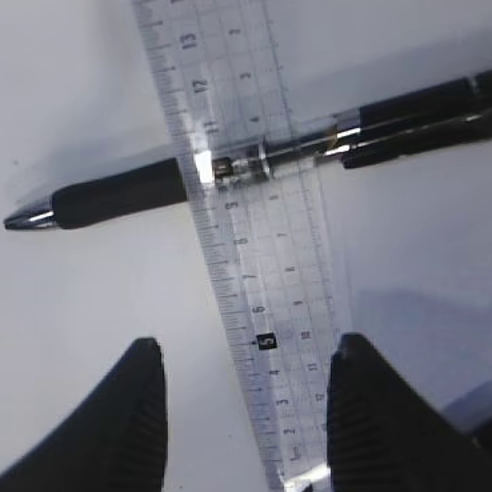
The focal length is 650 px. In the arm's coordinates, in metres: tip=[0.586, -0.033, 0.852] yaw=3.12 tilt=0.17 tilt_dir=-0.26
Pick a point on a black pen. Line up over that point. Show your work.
Black pen: at (288, 158)
Spot straight below the gripper: (272, 247)
Offset right in the picture ≈ 0.004 m
Offset up in the picture ≈ 0.023 m
Picture right, in the arm's axes = (cos(yaw), sin(yaw)) = (cos(3.12), sin(3.12)) = (-1.000, 0.022)
Picture up, in the arm's axes = (-sin(yaw), cos(yaw)) = (-0.022, -1.000)
Move = offset right * picture right + offset up * picture up = 0.004 * (-1.000, 0.022) + 0.023 * (-0.022, -1.000) = (-0.005, -0.023) m
Goal = tip + move = (0.586, -0.033) + (-0.005, -0.023) = (0.581, -0.056) m
Length of the move = sqrt((-0.005)^2 + (-0.023)^2) = 0.024 m
Lined up already (within 0.02 m)? 0.024 >= 0.02, so no
